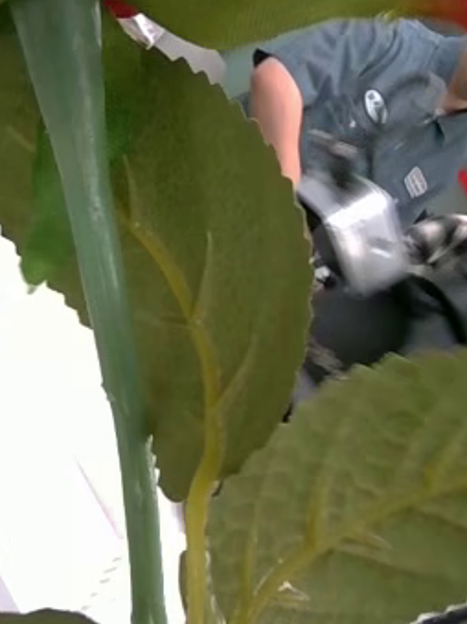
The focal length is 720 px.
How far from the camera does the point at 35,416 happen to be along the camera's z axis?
2.604 feet

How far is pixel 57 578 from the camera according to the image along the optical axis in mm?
698

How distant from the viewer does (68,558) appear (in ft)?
2.391

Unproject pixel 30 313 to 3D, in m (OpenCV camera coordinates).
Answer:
(-0.237, 0.002, 0.824)

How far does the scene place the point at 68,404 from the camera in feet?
2.705

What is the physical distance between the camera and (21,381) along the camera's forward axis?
79.8 cm

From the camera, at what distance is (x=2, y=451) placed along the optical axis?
710 millimetres

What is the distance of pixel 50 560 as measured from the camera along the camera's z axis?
70.2 cm

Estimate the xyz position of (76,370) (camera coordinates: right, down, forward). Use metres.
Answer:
(-0.182, 0.068, 0.823)

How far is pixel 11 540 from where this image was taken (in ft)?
2.173

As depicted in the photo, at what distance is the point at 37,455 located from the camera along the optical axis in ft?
2.507

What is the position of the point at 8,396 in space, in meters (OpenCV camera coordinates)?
(-0.244, 0.092, 0.763)
